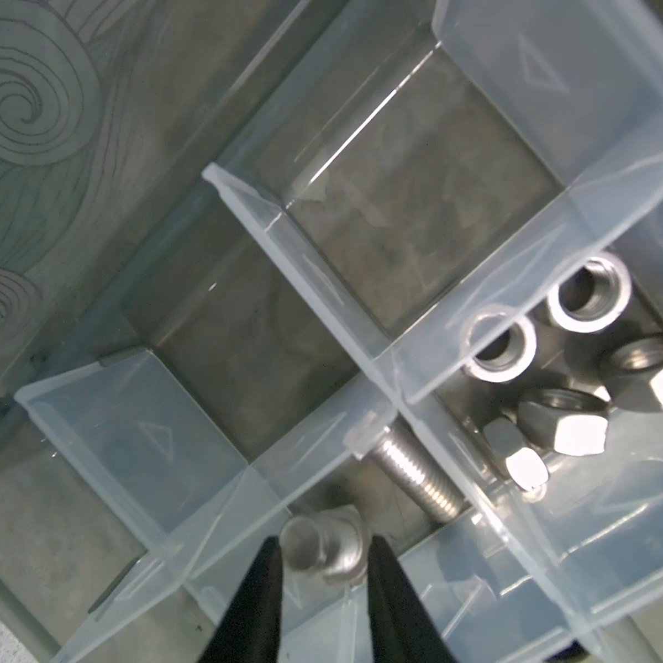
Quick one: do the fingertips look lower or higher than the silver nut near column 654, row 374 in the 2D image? lower
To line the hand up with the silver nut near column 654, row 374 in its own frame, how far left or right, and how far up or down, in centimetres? right 9.2 cm, up 3.4 cm
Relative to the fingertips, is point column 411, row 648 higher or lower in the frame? lower
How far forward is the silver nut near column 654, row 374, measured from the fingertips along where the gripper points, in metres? about 0.026 m
